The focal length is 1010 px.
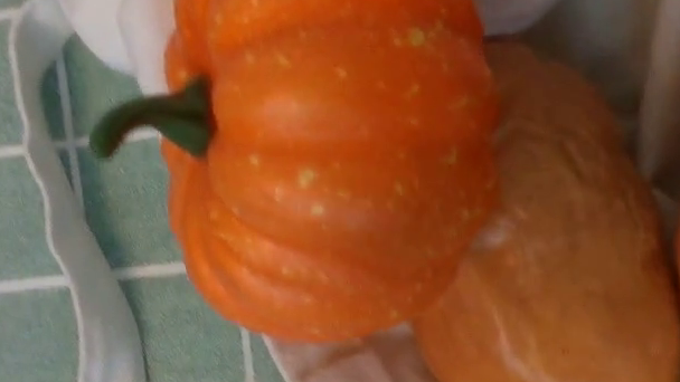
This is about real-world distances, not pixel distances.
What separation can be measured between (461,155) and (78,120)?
151mm

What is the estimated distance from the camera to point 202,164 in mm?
200

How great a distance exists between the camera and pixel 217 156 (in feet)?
0.63

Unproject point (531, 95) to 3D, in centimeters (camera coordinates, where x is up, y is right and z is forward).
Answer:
(2.1, 4.1, 21.9)

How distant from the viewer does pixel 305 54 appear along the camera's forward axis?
0.572ft

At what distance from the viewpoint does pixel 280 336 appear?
0.666 feet

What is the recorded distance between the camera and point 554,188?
0.695 ft

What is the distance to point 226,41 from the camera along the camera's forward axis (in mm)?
186

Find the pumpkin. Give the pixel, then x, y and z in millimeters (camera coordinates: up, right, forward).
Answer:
(331, 118), at (12, -1, 175)

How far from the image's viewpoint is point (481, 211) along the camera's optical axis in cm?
19.9

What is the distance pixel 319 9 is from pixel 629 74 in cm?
11.3

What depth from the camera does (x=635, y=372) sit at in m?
0.21

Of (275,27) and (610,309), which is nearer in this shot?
(275,27)

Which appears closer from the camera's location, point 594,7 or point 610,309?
point 610,309

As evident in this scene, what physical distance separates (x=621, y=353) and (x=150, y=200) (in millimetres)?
148

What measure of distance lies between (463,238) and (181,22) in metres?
0.07

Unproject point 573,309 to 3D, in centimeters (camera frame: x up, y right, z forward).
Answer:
(-2.5, 4.9, 21.0)

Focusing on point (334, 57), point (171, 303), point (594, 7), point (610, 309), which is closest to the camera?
point (334, 57)
